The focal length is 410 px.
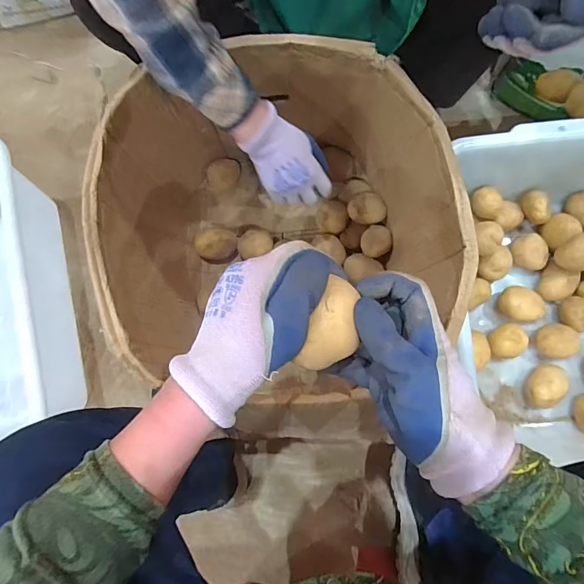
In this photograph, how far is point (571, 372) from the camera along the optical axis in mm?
738

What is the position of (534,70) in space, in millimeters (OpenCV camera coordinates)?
(426, -388, 717)

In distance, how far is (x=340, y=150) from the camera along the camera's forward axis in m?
0.782

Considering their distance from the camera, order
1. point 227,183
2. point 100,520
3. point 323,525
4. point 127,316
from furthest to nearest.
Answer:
point 227,183, point 323,525, point 127,316, point 100,520

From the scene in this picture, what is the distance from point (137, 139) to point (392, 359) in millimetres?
468

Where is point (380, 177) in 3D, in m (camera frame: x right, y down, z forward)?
(0.155, -0.200, 0.719)

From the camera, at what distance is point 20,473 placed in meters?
0.333

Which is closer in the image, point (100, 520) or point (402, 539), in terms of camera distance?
point (100, 520)

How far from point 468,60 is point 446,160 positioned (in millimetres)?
285

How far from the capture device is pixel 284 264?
10.93 inches

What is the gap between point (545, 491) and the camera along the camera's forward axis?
0.780 feet

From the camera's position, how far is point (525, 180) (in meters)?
0.750

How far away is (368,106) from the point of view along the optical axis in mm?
600

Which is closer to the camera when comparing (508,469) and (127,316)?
(508,469)

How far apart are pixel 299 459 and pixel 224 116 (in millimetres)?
569

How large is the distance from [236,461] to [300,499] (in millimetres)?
129

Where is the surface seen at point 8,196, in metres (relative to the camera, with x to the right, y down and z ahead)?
(-0.436, -0.147, 0.638)

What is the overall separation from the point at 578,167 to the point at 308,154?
0.502 m

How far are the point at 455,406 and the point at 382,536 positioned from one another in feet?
1.845

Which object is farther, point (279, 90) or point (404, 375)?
point (279, 90)

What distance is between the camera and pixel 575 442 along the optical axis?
27.38 inches

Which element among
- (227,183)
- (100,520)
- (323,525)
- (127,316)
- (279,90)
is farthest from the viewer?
(227,183)

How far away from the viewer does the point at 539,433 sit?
2.346 feet
